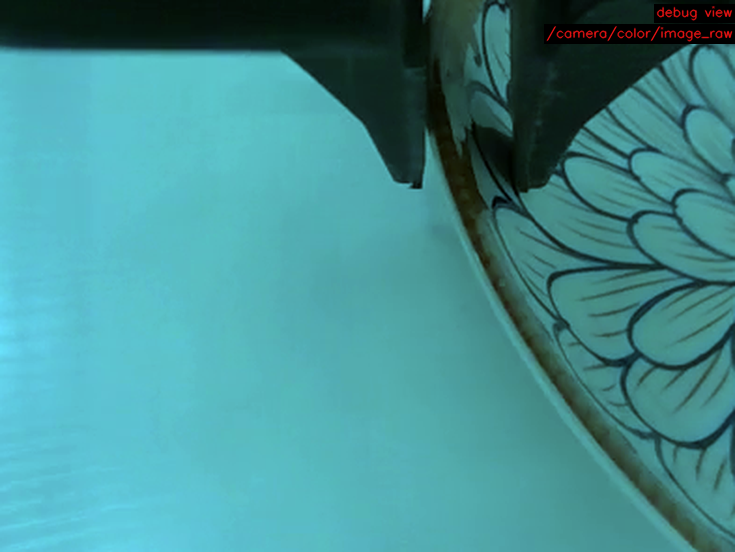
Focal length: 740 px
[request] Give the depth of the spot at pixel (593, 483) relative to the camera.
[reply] 137 millimeters
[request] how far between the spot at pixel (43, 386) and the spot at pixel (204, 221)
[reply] 44 millimeters
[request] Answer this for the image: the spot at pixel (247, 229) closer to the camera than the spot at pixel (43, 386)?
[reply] nope
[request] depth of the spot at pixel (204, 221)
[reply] 154 millimeters
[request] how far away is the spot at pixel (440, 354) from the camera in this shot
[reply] 146 millimeters
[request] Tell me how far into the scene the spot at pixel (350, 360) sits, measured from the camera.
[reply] 143 millimeters
